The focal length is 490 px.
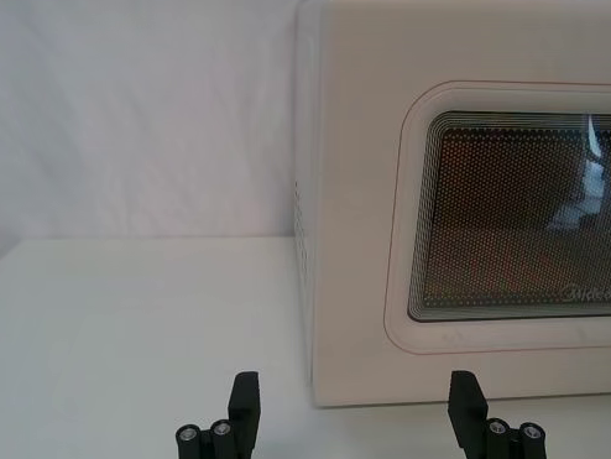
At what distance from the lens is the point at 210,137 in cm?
53.5

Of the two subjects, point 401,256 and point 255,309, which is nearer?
point 401,256

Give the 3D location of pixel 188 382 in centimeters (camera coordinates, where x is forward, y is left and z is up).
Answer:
(34.8, 8.1, -10.7)

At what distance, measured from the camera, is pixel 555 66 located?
225 mm

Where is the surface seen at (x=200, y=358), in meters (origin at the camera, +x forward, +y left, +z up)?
(0.374, 0.078, -0.097)

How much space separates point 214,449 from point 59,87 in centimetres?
46.3

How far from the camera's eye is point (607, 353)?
305 millimetres

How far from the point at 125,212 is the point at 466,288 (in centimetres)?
41.5

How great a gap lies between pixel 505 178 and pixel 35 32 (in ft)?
1.511

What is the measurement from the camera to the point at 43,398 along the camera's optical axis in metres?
0.333

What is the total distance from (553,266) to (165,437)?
10.04 inches

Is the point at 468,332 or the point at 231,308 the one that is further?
the point at 231,308

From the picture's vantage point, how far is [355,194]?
24.6 cm

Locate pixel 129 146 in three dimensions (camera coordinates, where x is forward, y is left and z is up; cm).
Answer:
(53.3, 18.9, 8.9)

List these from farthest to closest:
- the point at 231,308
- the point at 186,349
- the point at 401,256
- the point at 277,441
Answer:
the point at 231,308 → the point at 186,349 → the point at 277,441 → the point at 401,256

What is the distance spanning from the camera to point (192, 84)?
50.9cm

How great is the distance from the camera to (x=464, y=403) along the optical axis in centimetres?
16.7

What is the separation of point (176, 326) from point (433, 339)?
8.70 inches

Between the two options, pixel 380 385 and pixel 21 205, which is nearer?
pixel 380 385

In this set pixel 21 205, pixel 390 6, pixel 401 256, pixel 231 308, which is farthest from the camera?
pixel 21 205

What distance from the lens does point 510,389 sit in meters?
0.311

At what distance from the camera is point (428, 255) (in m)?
0.270

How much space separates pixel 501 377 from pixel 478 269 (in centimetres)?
8.1
